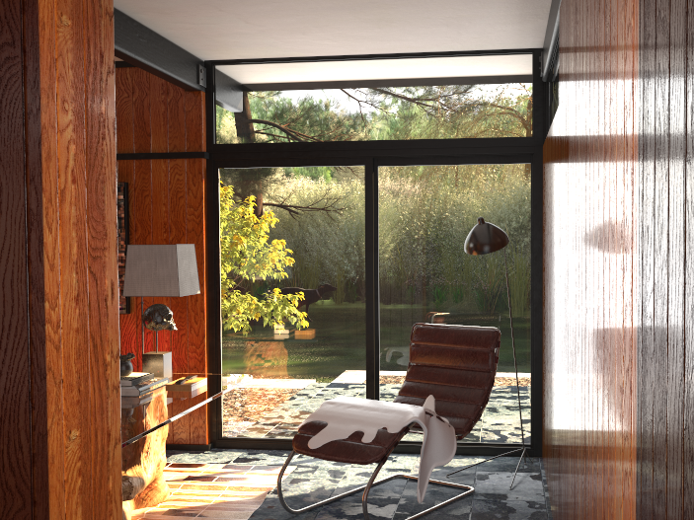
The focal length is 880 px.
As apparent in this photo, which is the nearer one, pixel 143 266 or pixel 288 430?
pixel 143 266

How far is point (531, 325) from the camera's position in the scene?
18.2ft

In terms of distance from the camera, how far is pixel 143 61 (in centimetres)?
489

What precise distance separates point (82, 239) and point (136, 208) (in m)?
4.10

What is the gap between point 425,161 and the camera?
18.5 ft

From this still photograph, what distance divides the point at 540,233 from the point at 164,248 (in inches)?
91.6

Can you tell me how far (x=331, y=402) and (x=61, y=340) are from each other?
287 centimetres

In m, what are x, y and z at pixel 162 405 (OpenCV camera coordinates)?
(-0.84, 0.66, 4.01)

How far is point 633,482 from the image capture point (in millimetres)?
1562

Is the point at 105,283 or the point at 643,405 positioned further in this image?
the point at 105,283

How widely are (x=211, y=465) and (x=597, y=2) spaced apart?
403cm

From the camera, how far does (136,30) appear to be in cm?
479

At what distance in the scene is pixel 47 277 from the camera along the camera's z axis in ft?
5.69

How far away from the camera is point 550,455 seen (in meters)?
4.50

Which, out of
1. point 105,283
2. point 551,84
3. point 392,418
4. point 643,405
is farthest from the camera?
point 551,84

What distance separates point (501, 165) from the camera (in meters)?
5.56

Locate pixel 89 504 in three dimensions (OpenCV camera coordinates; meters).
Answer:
(-0.55, 0.53, 1.89)

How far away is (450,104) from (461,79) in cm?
17

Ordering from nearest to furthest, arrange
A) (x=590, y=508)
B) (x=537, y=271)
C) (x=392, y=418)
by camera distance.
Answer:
(x=590, y=508)
(x=392, y=418)
(x=537, y=271)

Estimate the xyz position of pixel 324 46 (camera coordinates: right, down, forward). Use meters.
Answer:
(-0.14, -1.31, 5.43)

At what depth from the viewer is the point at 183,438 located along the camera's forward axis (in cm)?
585

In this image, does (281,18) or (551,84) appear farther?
(551,84)

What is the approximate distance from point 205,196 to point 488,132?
189cm
